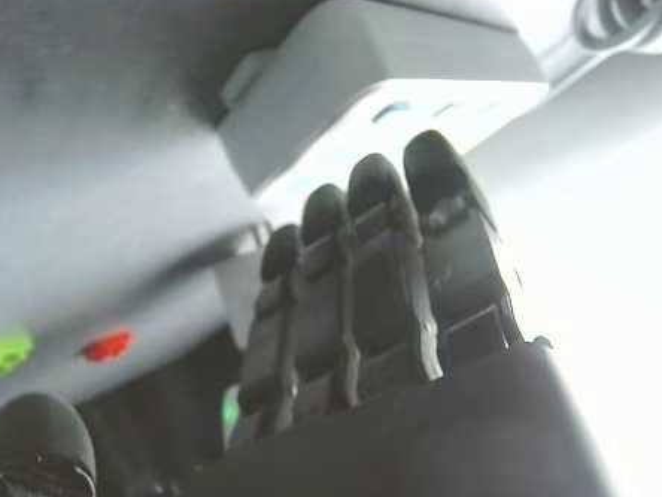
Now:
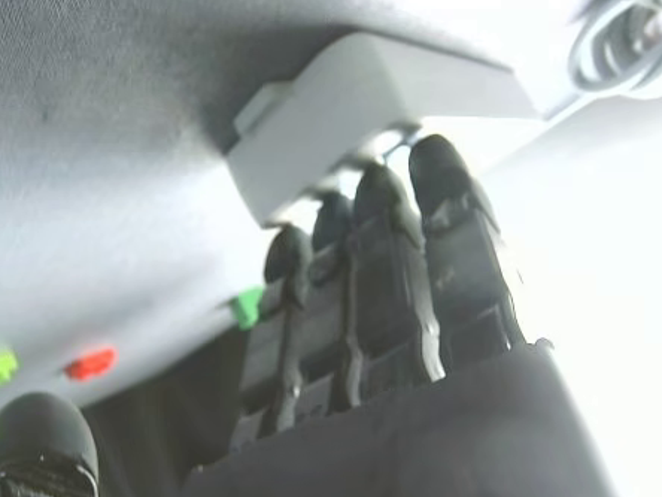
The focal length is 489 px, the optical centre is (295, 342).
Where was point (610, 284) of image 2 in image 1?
[631, 254]
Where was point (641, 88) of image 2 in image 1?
[650, 43]
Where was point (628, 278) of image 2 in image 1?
[650, 248]
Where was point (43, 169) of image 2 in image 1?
[35, 145]
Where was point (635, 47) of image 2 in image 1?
[644, 0]
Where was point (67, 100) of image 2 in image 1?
[50, 74]
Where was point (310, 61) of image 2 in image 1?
[294, 27]
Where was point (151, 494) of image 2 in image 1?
[174, 475]
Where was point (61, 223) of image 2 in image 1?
[60, 200]
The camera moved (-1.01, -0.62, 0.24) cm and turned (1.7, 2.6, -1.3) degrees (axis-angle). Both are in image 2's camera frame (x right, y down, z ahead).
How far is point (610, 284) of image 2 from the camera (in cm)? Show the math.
Match in image 1: (631, 254)
Lens distortion: small
With the camera's turn undone = (631, 254) rotated by (-1.7, -2.6, 1.3) degrees = (600, 278)
Disparity in x = 600 - 610 = -10 px
Pixels from centre = 600 - 295 = 305 px
Depth = (focal length * move right - pixels from centre * move ahead) / disparity = (489 * (-1.01) - 305 * 0.24) / (-10) = (-493.89 - 73.2) / (-10) = -567.09 / (-10) = 56.7 cm
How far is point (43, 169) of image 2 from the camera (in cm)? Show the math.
Match in image 1: (35, 145)
Lens distortion: small
With the camera's turn undone = (35, 145) rotated by (-1.7, -2.6, 1.3) degrees = (14, 151)
Disparity in x = 14 - 43 = -29 px
Pixels from centre = 14 - 295 = -281 px
Depth = (focal length * move right - pixels from centre * move ahead) / disparity = (489 * (-1.01) - (-281) * 0.24) / (-29) = (-493.89 - (-67.44)) / (-29) = -426.45 / (-29) = 14.7 cm
